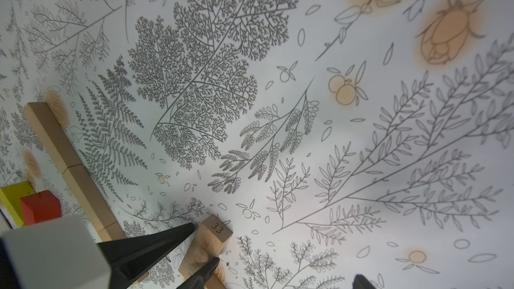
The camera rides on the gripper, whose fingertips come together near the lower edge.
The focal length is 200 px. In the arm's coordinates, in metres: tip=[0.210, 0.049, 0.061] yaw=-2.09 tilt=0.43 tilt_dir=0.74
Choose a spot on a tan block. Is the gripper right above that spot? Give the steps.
Tan block: at (38, 113)
Spot straight below the gripper: (308, 223)
Gap right in the picture ≈ -0.308 m
Gap up in the picture ≈ 0.060 m
Picture right, in the arm's axes = (cos(yaw), sin(yaw)) = (cos(-2.09), sin(-2.09)) = (-0.496, -0.868)
Picture up, in the arm's axes = (-sin(yaw), cos(yaw)) = (0.868, -0.496)
Move = gap right × picture right + gap up × picture up = -0.308 × (-0.496, -0.868) + 0.060 × (0.868, -0.496) = (0.205, 0.238) m
Goal = tip + move = (0.210, 0.049) + (0.205, 0.238) = (0.415, 0.287) m
Distance to move = √(0.205² + 0.238²) = 0.314 m
Lined up (within 0.02 m)? 0.314 ≥ 0.02, so no
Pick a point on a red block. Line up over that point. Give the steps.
Red block: at (40, 204)
Spot straight below the gripper: (308, 223)
Gap right in the picture ≈ -0.385 m
Gap up in the picture ≈ -0.061 m (measured parallel to the ground, though from here the point appears above the landing spot)
Picture right, in the arm's axes = (cos(yaw), sin(yaw)) = (cos(-2.09), sin(-2.09)) = (-0.496, -0.868)
Picture up, in the arm's axes = (-sin(yaw), cos(yaw)) = (0.868, -0.496)
Move = gap right × picture right + gap up × picture up = -0.385 × (-0.496, -0.868) + (-0.061) × (0.868, -0.496) = (0.138, 0.364) m
Goal = tip + move = (0.210, 0.049) + (0.138, 0.364) = (0.348, 0.413) m
Distance to move = √(0.138² + 0.364²) = 0.389 m
Lined up to begin with (within 0.02 m)? 0.389 ≥ 0.02, so no
